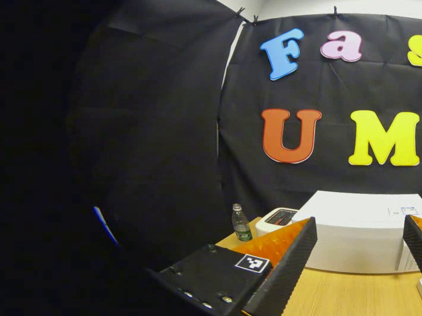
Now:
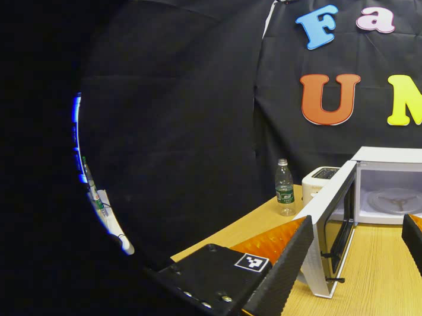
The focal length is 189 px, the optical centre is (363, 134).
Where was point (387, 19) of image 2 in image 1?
[354, 45]
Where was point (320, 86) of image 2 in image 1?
[280, 122]
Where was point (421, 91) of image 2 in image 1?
[386, 127]
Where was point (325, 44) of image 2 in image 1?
[288, 74]
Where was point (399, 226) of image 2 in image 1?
[346, 275]
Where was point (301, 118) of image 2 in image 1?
[263, 155]
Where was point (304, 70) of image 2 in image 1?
[266, 103]
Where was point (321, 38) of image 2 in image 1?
[284, 68]
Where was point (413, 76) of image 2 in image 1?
[378, 111]
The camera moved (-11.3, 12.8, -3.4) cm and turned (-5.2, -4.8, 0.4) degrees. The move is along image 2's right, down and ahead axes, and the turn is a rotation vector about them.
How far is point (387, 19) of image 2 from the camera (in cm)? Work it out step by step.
Same point in image 1: (354, 45)
Lens distortion: too large to triangulate
Estimated depth ≈ 90.2 cm
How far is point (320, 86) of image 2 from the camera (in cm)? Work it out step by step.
Same point in image 1: (280, 122)
Lens distortion: too large to triangulate
Estimated depth ≈ 90.9 cm
